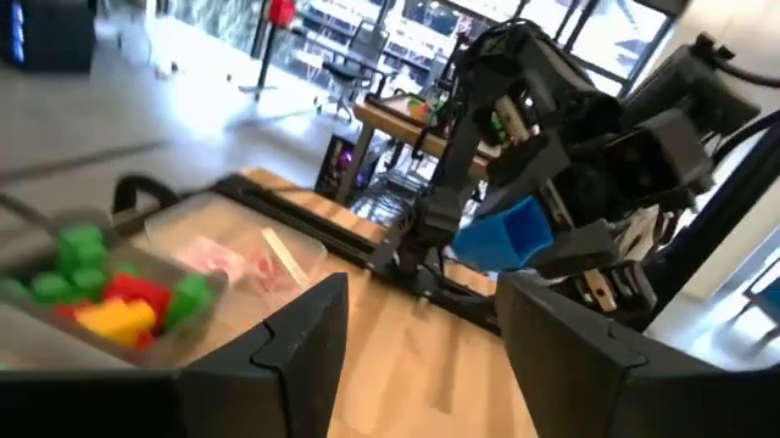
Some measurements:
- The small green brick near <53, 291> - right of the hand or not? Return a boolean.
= false
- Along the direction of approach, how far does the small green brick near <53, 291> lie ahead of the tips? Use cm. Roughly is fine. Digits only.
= 24
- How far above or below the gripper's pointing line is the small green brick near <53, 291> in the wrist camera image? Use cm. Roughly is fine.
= 14 down
